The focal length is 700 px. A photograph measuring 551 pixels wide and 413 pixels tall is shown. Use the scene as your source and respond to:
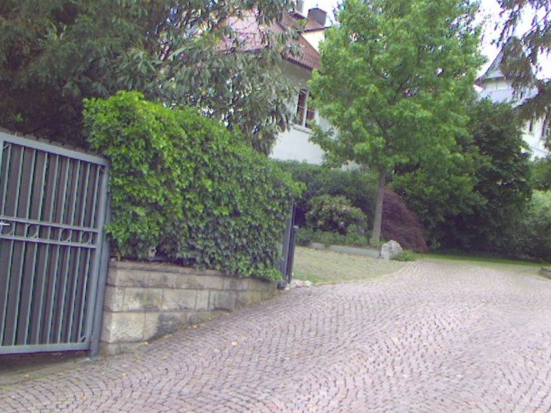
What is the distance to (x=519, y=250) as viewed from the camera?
28.1 metres

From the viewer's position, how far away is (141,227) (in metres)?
7.04

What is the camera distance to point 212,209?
8076 millimetres

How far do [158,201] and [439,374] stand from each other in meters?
3.22

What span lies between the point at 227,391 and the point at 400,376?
1.68 meters

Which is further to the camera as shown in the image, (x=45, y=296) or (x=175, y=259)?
(x=175, y=259)

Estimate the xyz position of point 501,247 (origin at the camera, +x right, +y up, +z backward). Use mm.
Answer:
(9716, -1730, -30863)

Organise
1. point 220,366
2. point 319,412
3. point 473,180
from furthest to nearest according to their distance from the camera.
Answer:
point 473,180 → point 220,366 → point 319,412

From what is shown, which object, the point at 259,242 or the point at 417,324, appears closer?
the point at 417,324

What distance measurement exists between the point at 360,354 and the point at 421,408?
1.49m

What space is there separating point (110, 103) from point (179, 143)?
4.35 feet

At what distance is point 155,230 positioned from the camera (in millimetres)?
7197

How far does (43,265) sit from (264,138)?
13.8ft

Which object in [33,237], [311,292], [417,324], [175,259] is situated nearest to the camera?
[33,237]

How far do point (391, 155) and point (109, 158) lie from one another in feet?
44.3

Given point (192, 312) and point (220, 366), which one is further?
point (192, 312)

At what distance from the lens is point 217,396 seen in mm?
5800

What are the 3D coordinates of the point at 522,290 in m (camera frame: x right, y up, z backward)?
(4.34, -1.45, -12.55)

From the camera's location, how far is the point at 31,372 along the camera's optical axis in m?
6.19

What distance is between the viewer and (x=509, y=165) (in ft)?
83.4

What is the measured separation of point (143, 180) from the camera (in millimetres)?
7016

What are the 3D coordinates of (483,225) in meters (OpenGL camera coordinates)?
(7.60, -0.70, -26.29)

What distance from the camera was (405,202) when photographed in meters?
24.2
